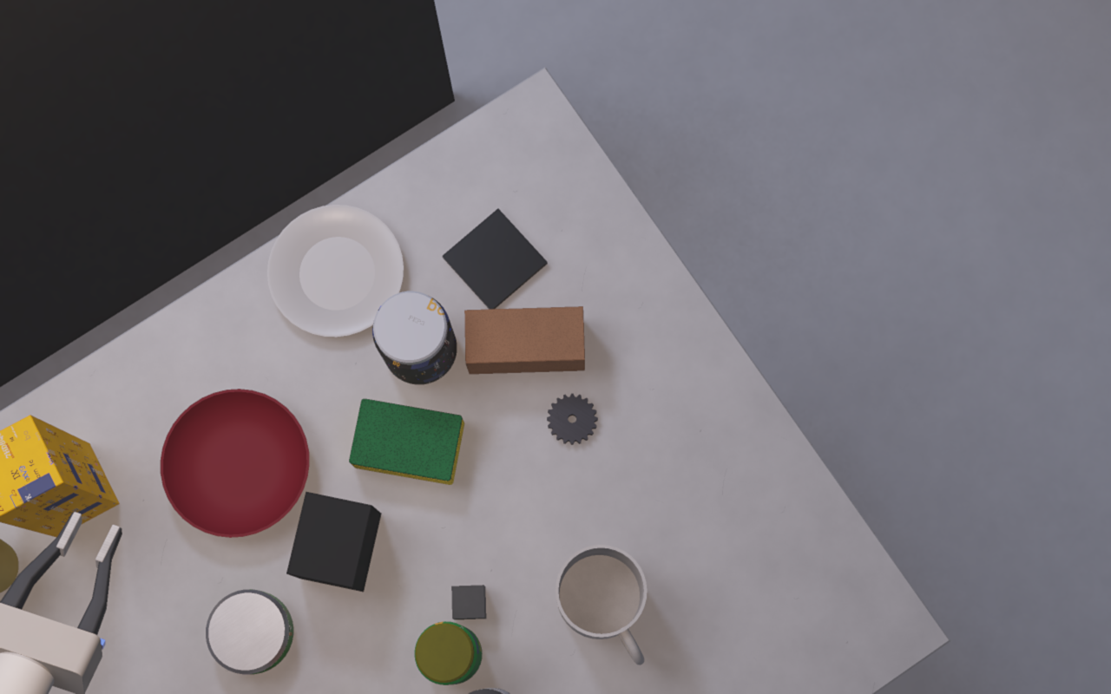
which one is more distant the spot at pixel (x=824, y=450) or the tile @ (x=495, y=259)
the spot at pixel (x=824, y=450)
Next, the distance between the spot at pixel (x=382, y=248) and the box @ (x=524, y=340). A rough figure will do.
The distance is about 0.2 metres.
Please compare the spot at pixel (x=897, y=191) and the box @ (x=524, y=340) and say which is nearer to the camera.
It looks like the box @ (x=524, y=340) is nearer.
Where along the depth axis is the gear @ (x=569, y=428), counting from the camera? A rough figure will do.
I'd estimate 1.7 metres.
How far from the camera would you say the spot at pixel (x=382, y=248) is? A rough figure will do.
It's 1.7 metres away.
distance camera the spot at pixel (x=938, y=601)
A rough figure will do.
The camera is 2.4 metres from the spot at pixel (x=938, y=601).
